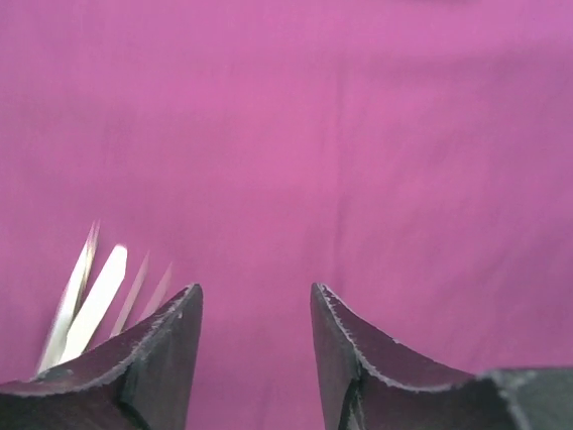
The image puts point column 337, row 312 at a depth of 11.2 centimetres.
The cloth near column 253, row 290 sits 27.0 centimetres from the camera.
The estimated distance from point column 173, row 381 to the cloth near column 253, row 290 is 17.0 centimetres.
The estimated depth of point column 308, row 353 from the camera is 26.8 centimetres.
The camera sees point column 19, row 242 at a depth of 25.6 centimetres.
Measured in 3D, the distance from point column 308, row 353 to point column 337, row 312 is 17.0 centimetres.
